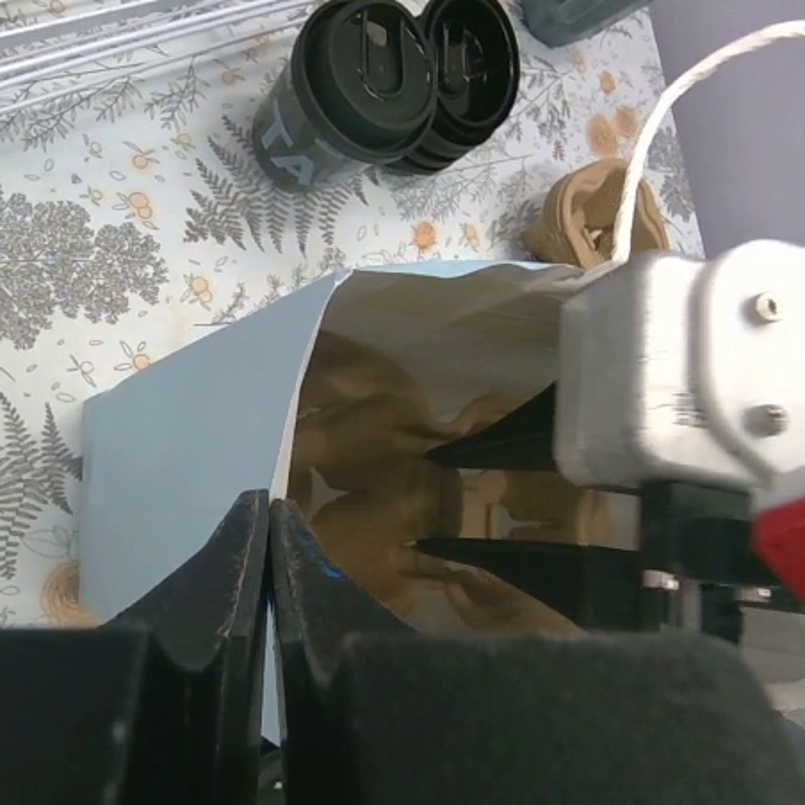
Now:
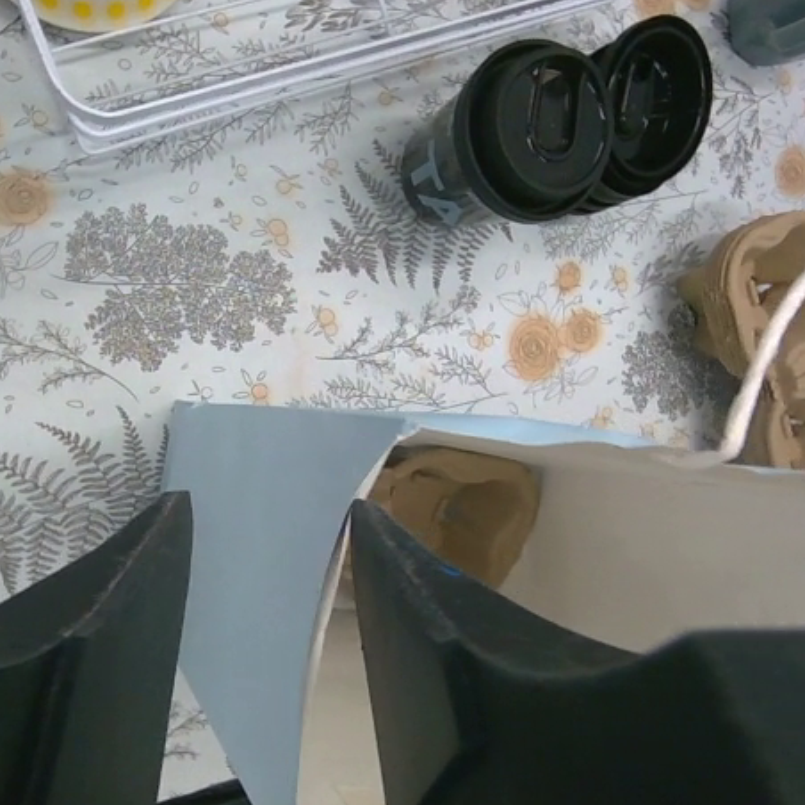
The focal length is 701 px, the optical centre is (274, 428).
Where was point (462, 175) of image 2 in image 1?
[307, 121]
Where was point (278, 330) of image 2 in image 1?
[153, 300]
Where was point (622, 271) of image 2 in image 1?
[472, 228]
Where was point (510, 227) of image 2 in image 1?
[363, 191]
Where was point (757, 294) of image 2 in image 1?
[592, 240]
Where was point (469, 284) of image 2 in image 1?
[333, 246]
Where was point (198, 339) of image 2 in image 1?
[71, 313]
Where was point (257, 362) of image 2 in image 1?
[135, 333]
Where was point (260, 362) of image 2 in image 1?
[139, 333]
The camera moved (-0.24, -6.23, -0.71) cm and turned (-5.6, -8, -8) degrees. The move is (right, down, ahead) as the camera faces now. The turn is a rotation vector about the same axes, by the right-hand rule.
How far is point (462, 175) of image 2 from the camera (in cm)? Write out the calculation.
Same point in image 1: (307, 121)
Lens distortion: small
With the camera's turn undone = (307, 121) rotated by (5.6, 8, 8) degrees = (461, 43)
Parallax in y = 43 − 175 = -132 px
Pixels from centre = 43 − 428 = -385 px
Depth = (focal length × move down − pixels from centre × move ahead) ÷ parallax = (701 × (-6.23) − (-385) × (-0.71)) ÷ (-132) = (-4367.23 − 273.35) ÷ (-132) = -4640.58 ÷ (-132) = 35.2 cm
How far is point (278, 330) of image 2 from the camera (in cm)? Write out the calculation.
Same point in image 1: (153, 300)
Lens distortion: small
With the camera's turn undone = (153, 300) rotated by (5.6, 8, 8) degrees = (274, 221)
Parallax in y = 221 − 330 = -109 px
Pixels from centre = 221 − 428 = -207 px
Depth = (focal length × move down − pixels from centre × move ahead) ÷ parallax = (701 × (-6.23) − (-207) × (-0.71)) ÷ (-109) = (-4367.23 − 146.97) ÷ (-109) = -4514.2 ÷ (-109) = 41.4 cm
